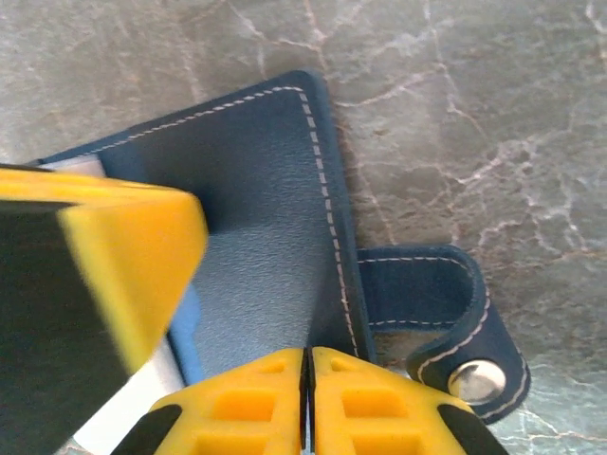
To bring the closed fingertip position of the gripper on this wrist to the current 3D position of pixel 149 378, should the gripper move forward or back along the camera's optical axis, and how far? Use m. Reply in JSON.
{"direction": "forward", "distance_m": 0.023}

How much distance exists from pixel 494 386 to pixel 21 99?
0.16 metres

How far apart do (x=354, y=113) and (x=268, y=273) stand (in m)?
0.04

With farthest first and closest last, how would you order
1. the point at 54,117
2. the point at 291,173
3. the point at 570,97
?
the point at 54,117, the point at 291,173, the point at 570,97

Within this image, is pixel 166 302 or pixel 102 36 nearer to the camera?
pixel 166 302

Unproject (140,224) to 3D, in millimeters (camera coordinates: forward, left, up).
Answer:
(69, 31, 0)

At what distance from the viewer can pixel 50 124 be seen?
0.400 feet

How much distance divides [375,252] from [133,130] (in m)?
0.07

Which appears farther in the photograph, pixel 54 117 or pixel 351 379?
pixel 54 117

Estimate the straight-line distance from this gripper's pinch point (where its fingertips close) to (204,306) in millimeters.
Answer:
34

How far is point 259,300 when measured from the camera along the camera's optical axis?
0.10 m

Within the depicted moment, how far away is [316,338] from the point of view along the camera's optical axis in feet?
0.30

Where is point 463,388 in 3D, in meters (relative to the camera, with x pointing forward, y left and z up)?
(0.065, -0.027, -0.029)

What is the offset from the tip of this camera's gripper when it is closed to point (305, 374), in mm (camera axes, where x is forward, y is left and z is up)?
(-10, 1, 1)

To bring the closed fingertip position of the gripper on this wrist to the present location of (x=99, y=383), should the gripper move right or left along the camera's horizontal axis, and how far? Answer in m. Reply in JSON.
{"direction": "left", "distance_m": 0.037}

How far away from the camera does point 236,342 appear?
0.10m

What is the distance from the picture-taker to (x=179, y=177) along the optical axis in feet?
0.32

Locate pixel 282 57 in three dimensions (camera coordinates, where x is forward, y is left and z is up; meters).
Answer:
(0.081, 0.006, 0.037)

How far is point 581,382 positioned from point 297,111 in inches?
3.26

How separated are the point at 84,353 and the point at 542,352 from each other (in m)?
0.09

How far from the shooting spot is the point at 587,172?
6.5 cm

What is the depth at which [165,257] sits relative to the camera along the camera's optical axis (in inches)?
3.03

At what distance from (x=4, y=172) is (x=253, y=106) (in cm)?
5.7

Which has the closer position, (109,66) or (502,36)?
(502,36)

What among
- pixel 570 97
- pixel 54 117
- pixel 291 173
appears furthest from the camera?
pixel 54 117

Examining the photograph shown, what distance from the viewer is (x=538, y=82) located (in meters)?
0.06

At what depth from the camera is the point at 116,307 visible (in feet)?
0.21
